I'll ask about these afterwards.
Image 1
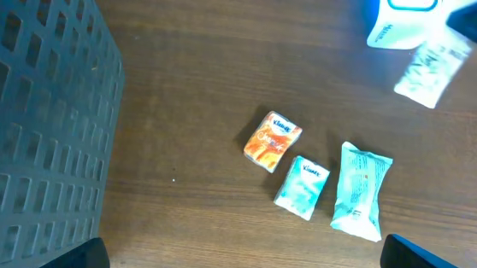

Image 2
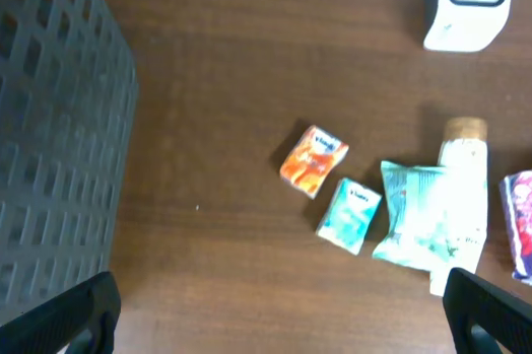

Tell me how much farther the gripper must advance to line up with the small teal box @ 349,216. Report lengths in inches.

9.8 inches.

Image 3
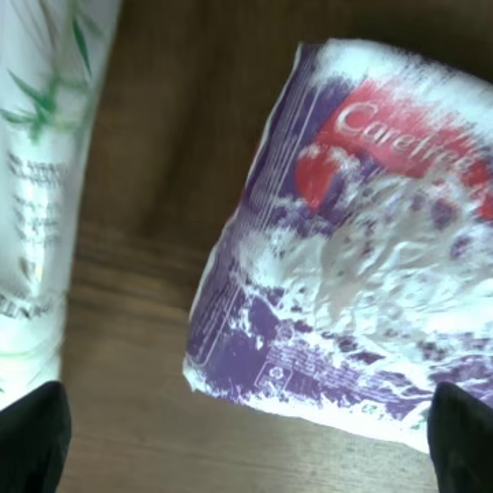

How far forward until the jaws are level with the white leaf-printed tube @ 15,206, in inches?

2.2 inches.

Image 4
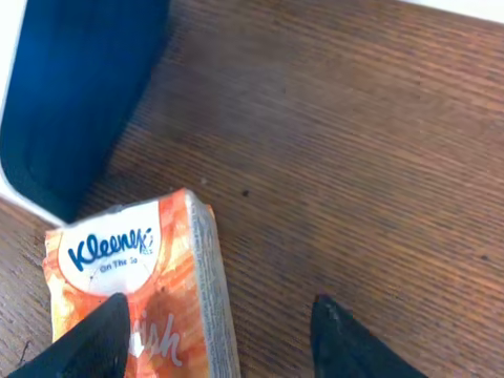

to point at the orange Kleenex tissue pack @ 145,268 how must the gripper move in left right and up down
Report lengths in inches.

Left: 0.8 inches and up: 0.4 inches.

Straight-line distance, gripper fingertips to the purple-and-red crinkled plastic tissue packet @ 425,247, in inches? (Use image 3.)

2.8 inches.

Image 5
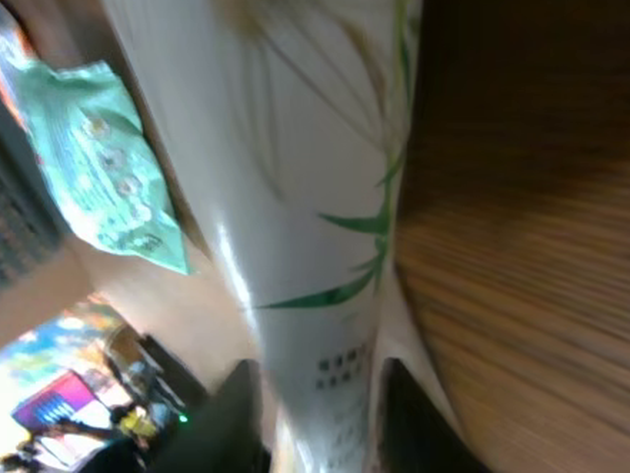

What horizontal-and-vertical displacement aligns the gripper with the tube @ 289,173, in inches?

Left: 0.1 inches and up: 1.8 inches.

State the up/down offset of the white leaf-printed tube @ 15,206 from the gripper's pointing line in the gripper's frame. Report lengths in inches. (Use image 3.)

Up: 1.0 inches.

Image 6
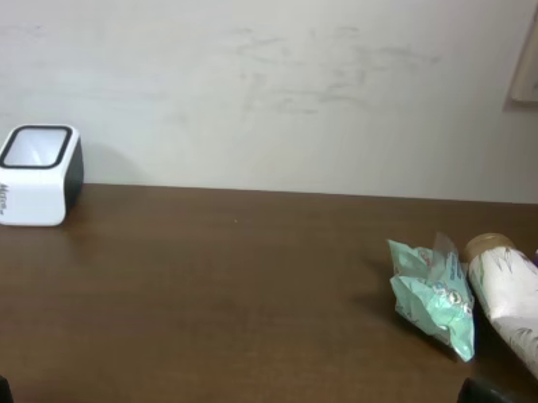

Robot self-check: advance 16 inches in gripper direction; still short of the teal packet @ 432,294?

No.

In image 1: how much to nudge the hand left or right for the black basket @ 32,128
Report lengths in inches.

Left: 6.8 inches.

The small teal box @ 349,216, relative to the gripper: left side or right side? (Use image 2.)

Right.

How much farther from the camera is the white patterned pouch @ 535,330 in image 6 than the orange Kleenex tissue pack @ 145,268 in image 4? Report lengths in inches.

9.0 inches.

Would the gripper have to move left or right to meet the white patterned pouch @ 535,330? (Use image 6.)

Right.

